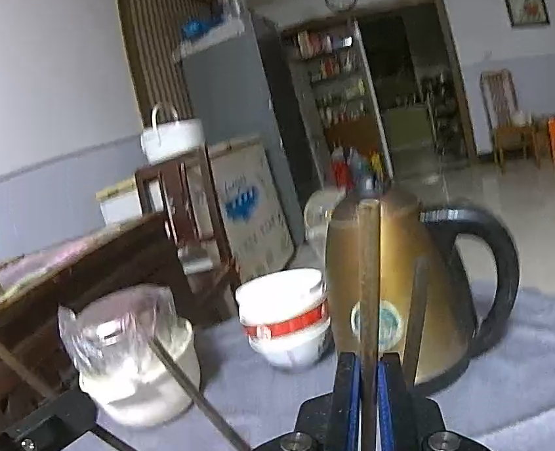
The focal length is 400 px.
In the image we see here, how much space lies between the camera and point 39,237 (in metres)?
1.63

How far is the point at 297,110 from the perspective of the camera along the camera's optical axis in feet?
10.77

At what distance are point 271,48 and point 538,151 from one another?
2821mm

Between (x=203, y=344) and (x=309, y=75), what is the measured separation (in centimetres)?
431.0

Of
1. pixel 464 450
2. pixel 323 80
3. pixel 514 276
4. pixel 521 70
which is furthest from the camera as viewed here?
pixel 323 80

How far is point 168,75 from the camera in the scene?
9.285 ft

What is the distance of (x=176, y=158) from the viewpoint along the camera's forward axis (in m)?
1.64

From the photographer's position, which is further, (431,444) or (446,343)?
(446,343)

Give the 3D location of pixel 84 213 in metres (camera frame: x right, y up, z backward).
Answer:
(-1.010, 0.079, -1.933)

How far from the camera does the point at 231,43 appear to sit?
272.0cm

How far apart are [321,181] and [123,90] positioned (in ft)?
6.41

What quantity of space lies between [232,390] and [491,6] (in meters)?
4.62

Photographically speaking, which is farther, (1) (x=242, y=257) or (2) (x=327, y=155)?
(2) (x=327, y=155)

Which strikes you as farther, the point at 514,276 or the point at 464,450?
the point at 514,276

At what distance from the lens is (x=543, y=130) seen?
340.2cm

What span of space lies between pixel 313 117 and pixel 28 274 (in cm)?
340.8

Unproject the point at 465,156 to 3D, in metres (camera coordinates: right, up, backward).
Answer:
(2.126, 0.830, -4.245)

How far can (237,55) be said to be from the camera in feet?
8.96

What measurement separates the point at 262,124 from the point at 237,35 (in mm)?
699

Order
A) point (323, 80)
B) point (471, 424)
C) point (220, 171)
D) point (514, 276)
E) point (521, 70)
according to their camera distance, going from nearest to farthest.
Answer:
point (471, 424) → point (514, 276) → point (220, 171) → point (521, 70) → point (323, 80)

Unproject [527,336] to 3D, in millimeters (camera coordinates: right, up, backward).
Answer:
(292, -131, -399)

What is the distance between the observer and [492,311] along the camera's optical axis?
1.224 feet

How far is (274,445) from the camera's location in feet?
0.25
